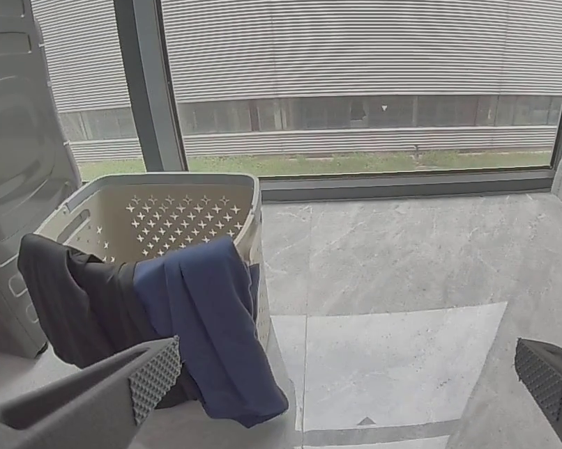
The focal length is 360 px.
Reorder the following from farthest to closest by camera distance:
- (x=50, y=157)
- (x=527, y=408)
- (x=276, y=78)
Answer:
(x=276, y=78), (x=50, y=157), (x=527, y=408)

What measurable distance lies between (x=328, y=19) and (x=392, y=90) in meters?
0.32

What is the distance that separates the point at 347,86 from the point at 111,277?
905mm

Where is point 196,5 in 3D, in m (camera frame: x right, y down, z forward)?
(-0.283, -0.663, 0.989)

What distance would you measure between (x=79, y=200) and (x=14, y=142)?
21.5 centimetres

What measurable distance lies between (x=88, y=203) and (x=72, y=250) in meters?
0.20

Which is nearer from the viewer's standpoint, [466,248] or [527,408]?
[527,408]

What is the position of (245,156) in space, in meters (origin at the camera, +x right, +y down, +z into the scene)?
(-0.131, -0.241, 1.285)

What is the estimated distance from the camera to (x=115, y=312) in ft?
1.75

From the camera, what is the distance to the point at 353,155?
4.098 feet

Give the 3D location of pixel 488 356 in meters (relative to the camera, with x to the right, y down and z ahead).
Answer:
(0.424, 0.295, 0.679)

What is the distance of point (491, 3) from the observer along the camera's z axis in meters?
0.88

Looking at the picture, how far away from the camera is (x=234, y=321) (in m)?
0.51

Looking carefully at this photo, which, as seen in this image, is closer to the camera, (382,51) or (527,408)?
(527,408)

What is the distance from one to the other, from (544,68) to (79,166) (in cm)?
180.1

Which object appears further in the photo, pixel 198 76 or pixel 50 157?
pixel 198 76

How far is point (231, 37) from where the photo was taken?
1.04 meters

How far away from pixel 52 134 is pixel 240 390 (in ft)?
2.38

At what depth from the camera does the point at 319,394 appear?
0.68 m

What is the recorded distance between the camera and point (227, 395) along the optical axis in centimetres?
56.9

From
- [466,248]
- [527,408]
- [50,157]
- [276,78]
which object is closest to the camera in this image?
[527,408]

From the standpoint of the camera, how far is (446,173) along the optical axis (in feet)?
4.04

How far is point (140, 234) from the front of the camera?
2.673 ft
